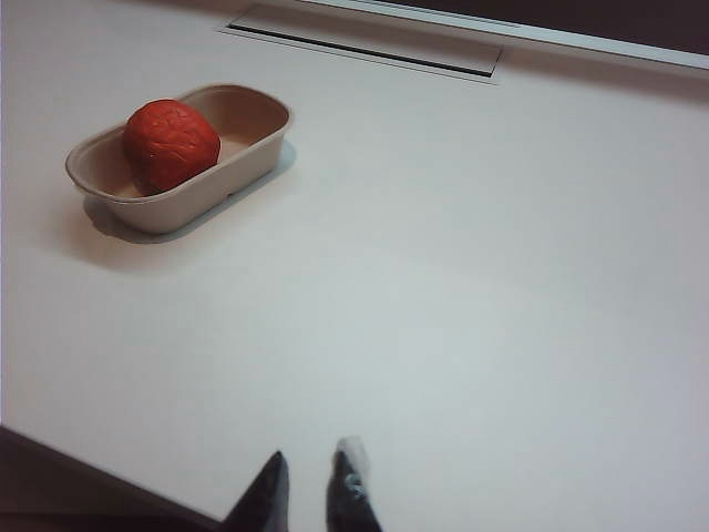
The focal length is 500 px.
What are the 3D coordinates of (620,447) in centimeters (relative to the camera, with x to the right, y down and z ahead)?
(15.3, 10.8, 29.8)

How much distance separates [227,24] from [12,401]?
23.12 inches

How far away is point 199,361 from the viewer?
0.33 metres

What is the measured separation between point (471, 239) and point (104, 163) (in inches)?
12.40

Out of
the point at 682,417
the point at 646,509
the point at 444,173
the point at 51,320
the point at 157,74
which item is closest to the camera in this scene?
the point at 646,509

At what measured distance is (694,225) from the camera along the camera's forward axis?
1.450 feet

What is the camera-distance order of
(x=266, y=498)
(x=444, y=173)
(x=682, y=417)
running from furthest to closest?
(x=444, y=173)
(x=682, y=417)
(x=266, y=498)

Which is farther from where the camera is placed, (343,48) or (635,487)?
(343,48)

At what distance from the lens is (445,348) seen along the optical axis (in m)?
0.34

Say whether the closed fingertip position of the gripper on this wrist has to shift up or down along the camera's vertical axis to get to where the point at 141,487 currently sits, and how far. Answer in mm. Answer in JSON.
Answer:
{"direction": "down", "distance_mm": 84}

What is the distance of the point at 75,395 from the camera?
31.1cm

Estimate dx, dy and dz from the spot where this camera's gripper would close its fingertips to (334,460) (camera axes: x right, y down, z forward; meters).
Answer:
(-0.006, 0.074, 0.191)

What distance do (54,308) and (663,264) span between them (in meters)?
0.46

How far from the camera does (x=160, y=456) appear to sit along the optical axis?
28.6cm

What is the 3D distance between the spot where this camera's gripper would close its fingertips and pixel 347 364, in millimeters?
238

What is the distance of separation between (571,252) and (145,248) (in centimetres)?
34.3

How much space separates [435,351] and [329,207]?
0.17 m

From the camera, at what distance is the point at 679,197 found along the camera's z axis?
468 millimetres

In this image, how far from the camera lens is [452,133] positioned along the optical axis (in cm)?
53.4

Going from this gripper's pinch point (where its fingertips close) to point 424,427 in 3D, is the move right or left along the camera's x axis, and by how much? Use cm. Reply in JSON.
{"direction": "right", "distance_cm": 4.7}

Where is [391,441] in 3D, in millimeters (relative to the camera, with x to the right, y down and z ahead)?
(18, 104, 296)

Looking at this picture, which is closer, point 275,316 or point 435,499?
point 435,499

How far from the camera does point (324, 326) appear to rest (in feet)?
1.16

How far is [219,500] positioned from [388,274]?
0.19 metres

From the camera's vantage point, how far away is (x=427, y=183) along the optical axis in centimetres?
47.3

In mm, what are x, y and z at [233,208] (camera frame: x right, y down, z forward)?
(-111, -48, 438)

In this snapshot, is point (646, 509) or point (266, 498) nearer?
point (266, 498)
